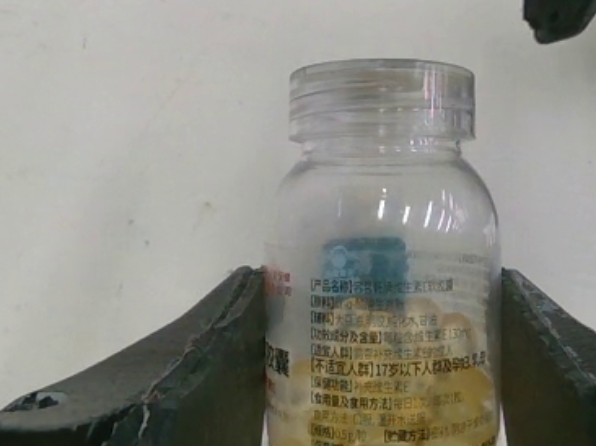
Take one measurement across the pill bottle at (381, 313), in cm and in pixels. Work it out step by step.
Real size ≈ 4.5 cm
Opposite edges: (269, 313), (499, 313)
Size in the image = 499 - 269 = 230 px
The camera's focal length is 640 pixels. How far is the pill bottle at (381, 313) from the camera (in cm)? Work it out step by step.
Distance from the camera = focal length · real size / size in the image = 640 · 4.5 / 230 = 12.5 cm
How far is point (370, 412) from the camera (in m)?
0.11
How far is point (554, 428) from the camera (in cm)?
9.4
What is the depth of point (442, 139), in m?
0.12
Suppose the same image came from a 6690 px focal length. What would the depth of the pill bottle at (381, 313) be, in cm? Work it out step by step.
Distance from the camera = focal length · real size / size in the image = 6690 · 4.5 / 230 = 130.9 cm
